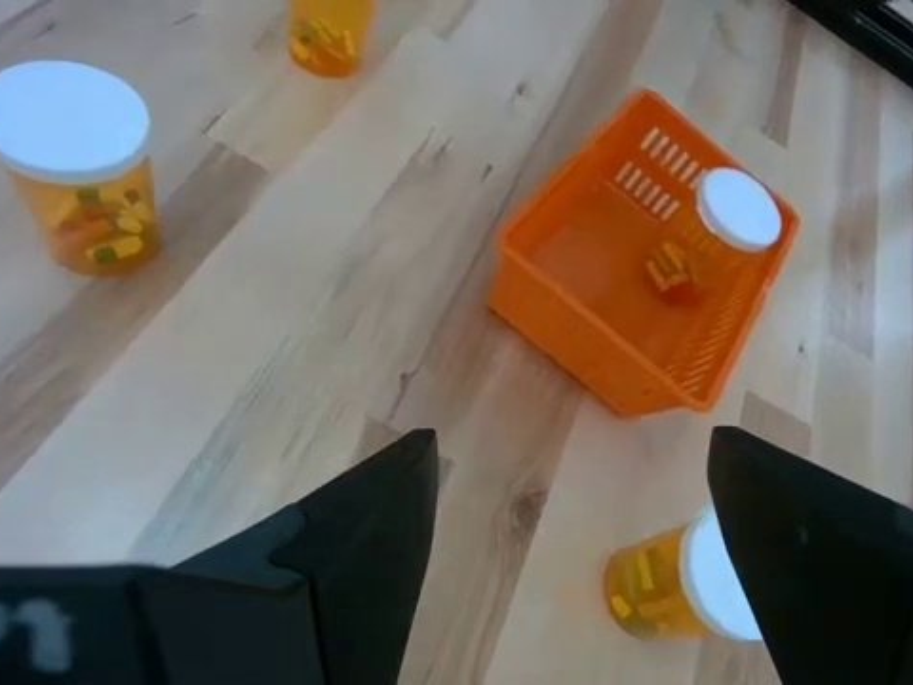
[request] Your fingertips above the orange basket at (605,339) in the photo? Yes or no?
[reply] No
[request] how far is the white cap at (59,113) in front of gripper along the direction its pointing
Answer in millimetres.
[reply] 105 millimetres
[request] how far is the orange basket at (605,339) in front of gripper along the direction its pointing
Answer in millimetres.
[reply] 140 millimetres
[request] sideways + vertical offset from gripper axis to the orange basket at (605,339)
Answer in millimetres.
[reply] Right 22 millimetres, down 27 millimetres
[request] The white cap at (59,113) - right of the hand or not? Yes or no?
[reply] No
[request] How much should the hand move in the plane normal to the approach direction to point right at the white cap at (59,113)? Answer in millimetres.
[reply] Left 154 millimetres, up 59 millimetres
